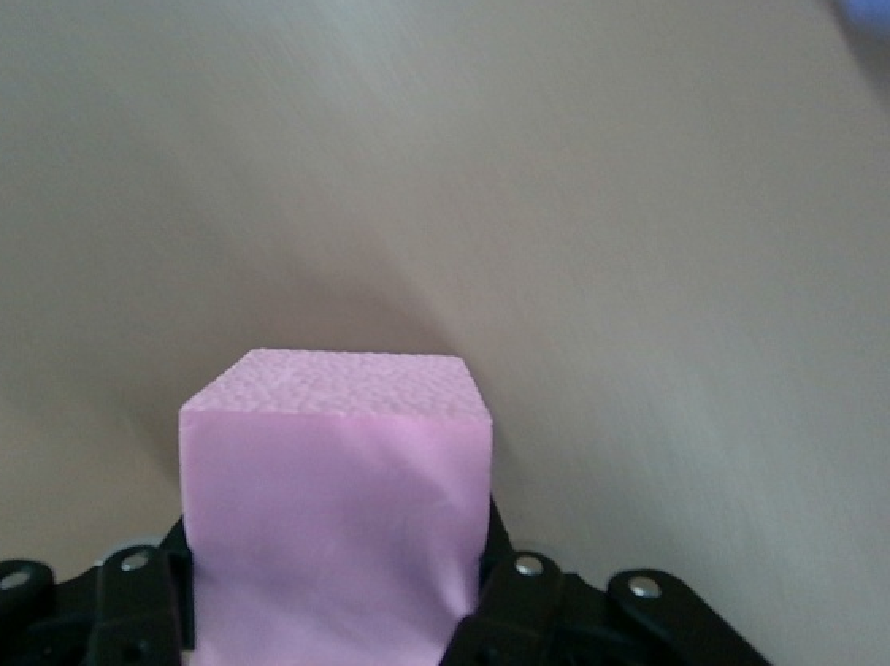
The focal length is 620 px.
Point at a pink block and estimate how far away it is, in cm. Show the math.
Position in the image: (338, 482)
Opposite edges: (184, 508), (487, 508)
Apparent span = 487 − 184 = 303 px
True span ≈ 5.6 cm
Depth = focal length × true span / apparent span = 620 × 5.6 / 303 = 11.5 cm
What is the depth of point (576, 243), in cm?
16.7
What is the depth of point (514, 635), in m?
0.088
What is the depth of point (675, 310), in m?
0.168
